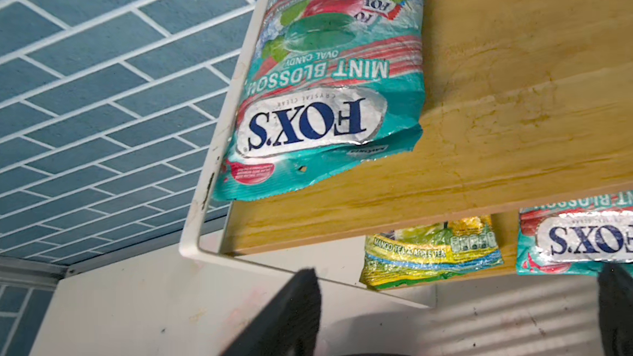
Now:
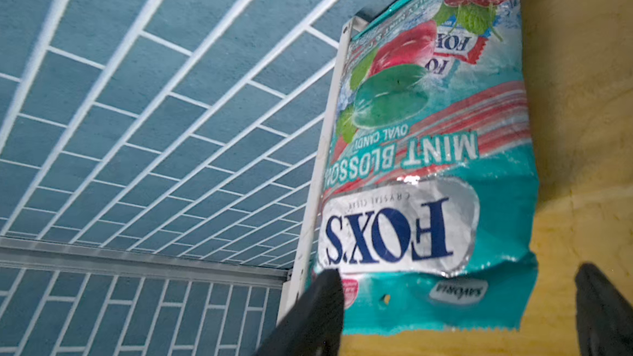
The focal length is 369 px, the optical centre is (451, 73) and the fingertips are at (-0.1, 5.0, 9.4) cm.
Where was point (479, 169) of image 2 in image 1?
[387, 84]
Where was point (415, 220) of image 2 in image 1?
[338, 111]
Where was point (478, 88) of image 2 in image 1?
[393, 34]
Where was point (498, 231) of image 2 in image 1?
[400, 113]
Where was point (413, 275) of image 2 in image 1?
[329, 149]
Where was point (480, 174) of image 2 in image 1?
[387, 87]
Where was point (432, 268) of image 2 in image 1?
[348, 140]
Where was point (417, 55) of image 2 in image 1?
[348, 8]
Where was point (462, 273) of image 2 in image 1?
[370, 141]
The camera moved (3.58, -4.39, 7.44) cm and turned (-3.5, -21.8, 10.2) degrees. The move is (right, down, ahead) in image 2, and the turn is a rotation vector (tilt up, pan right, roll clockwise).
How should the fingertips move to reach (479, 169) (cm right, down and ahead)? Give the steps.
Same point in image 1: (387, 84)
Lens distortion: small
Without the rotation = (387, 84) rotated by (3.5, 21.8, -10.2) degrees = (529, 60)
Parallax in y = 60 − 169 = -109 px
Pixels from centre = 60 − 73 = -13 px
Depth = (focal length × move down − pixels from centre × move ahead) / parallax = (369 × (-4.39) − (-13) × 7.44) / (-109) = (-1619.91 − (-96.72)) / (-109) = -1523.19 / (-109) = 14.0 cm
Right of the camera ≈ 1.0 cm
Down from the camera ≈ 3.4 cm
Offset = (right, down, depth) − fingertips = (1.0, 3.4, 14.0) − (-0.1, 5.0, 9.4) = (1.1, -1.6, 4.6) cm
Would the fingertips close on that exact spot? no
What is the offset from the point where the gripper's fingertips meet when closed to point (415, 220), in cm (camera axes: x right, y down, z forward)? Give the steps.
Same point in image 1: (338, 111)
Lens distortion: small
Without the rotation = (338, 111) rotated by (3.5, 21.8, -10.2) degrees = (487, 93)
Parallax in y = 93 − 220 = -127 px
Pixels from centre = 93 − 73 = 20 px
Depth = (focal length × move down − pixels from centre × move ahead) / parallax = (369 × (-4.39) − 20 × 7.44) / (-127) = (-1619.91 − 148.8) / (-127) = -1768.71 / (-127) = 13.9 cm
Right of the camera ≈ -1.4 cm
Down from the camera ≈ 5.2 cm
Offset = (right, down, depth) − fingertips = (-1.4, 5.2, 13.9) − (-0.1, 5.0, 9.4) = (-1.3, 0.2, 4.5) cm
Would the fingertips close on that exact spot? no
